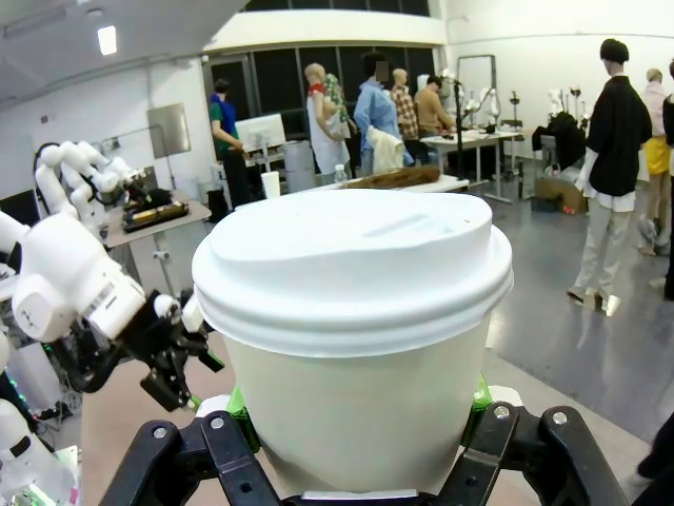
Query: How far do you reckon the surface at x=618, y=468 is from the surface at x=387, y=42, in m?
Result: 7.75
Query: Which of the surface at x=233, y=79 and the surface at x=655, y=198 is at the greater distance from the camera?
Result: surface at x=233, y=79
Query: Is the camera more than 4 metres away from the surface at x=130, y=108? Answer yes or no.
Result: Yes
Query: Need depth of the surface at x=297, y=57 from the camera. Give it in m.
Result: 6.17
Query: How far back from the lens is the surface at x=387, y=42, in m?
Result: 6.81
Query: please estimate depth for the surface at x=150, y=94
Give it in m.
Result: 5.19
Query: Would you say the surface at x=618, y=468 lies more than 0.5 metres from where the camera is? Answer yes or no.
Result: Yes
